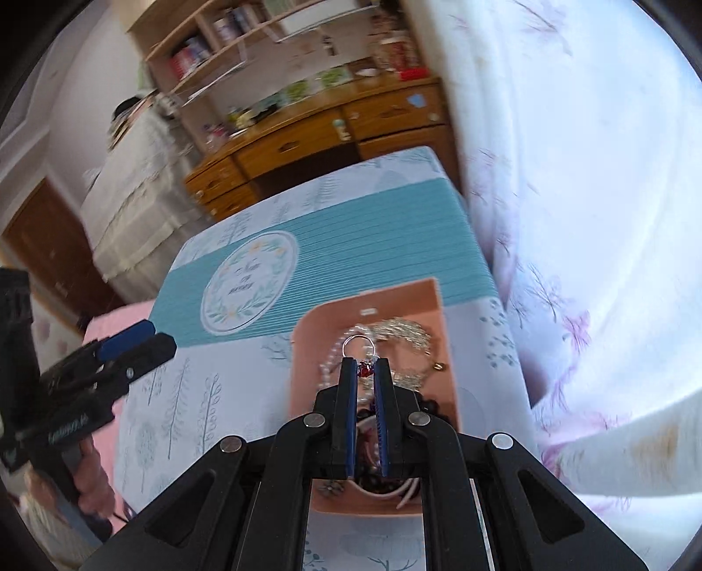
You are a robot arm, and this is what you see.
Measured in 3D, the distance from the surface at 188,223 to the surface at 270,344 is 1.260m.
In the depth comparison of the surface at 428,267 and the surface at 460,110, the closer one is the surface at 428,267.
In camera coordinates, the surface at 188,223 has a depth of 1.161m.
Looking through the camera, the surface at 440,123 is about 0.766m away.
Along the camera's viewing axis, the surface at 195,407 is 0.291m out.
